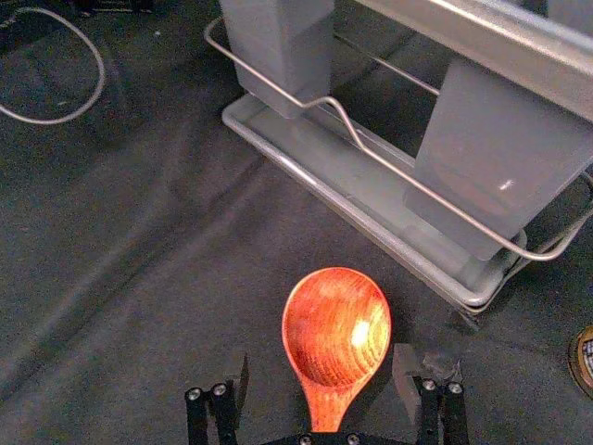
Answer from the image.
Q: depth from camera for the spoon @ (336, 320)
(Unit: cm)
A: 20.9 centimetres
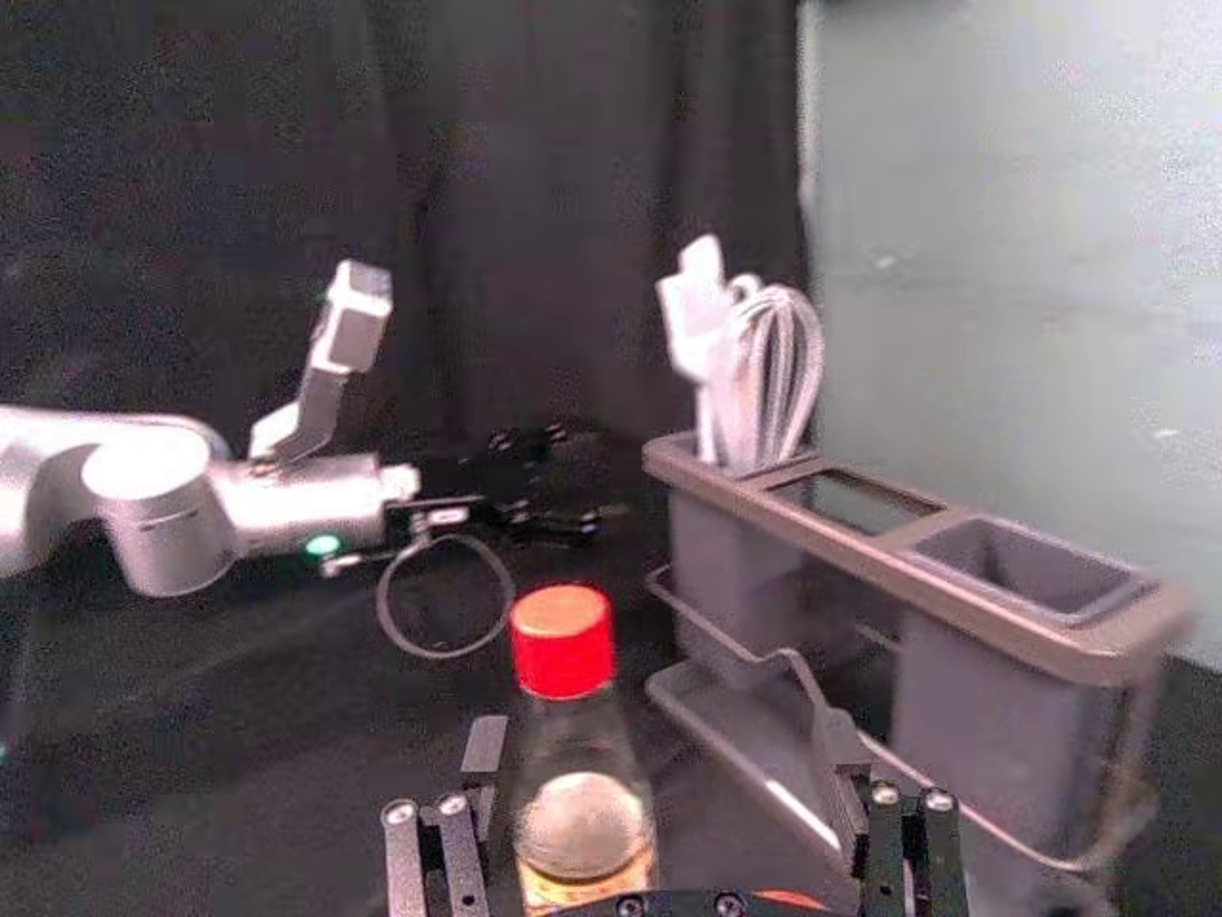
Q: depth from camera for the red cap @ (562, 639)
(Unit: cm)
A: 21.4 centimetres
